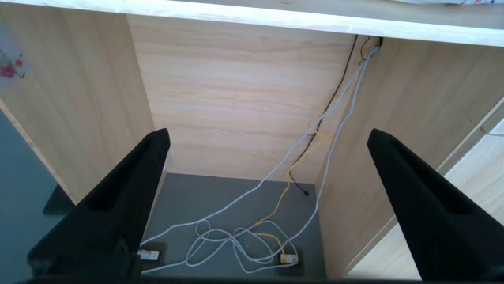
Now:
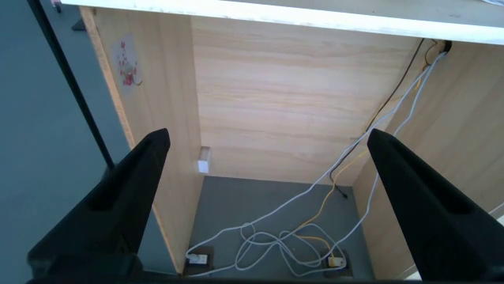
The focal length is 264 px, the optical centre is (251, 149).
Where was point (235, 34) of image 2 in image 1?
[172, 30]
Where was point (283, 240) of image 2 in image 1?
[236, 237]
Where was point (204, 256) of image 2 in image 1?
[156, 252]
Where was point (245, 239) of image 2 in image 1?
[198, 235]
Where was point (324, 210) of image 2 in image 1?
[282, 208]
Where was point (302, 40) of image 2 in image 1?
[238, 36]
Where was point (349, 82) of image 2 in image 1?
[292, 78]
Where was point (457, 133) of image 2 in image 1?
[385, 127]
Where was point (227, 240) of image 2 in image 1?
[181, 236]
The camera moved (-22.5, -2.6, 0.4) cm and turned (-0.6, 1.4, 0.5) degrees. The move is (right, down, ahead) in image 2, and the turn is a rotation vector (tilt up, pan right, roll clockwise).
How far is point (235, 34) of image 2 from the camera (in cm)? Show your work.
In image 1: (172, 30)
Lens distortion: small
Corrected for the turn = (172, 30) rotated by (0.6, -1.4, -0.5) degrees = (163, 26)
Parallax in x = 163 - 235 = -72 px
Pixels from centre = 163 - 251 = -88 px
Depth = (focal length * move right - pixels from centre * move ahead) / parallax = (264 * (-22.5) - (-88) * 0.4) / (-72) = (-5940 - (-35.2)) / (-72) = -5904.8 / (-72) = 82.0 cm
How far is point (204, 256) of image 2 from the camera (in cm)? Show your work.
In image 1: (156, 252)
Lens distortion: small
Corrected for the turn = (156, 252) rotated by (0.6, -1.4, -0.5) degrees = (150, 251)
Parallax in x = 150 - 204 = -54 px
Pixels from centre = 150 - 251 = -101 px
Depth = (focal length * move right - pixels from centre * move ahead) / parallax = (264 * (-22.5) - (-101) * 0.4) / (-54) = (-5940 - (-40.4)) / (-54) = -5899.6 / (-54) = 109.3 cm
